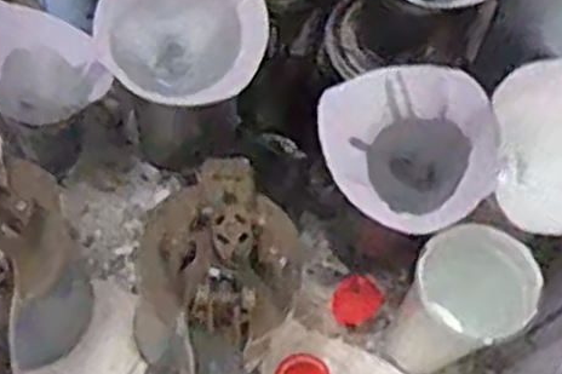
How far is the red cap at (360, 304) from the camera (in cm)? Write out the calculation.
Edges: (354, 273), (354, 327)
True size ≈ 4.5 cm
Size in pixels = 327 − 273 = 54 px
Focal length ≈ 880 px
Distance = focal length × true size ÷ size in pixels = 880 × 4.5 ÷ 54 = 73.3 cm
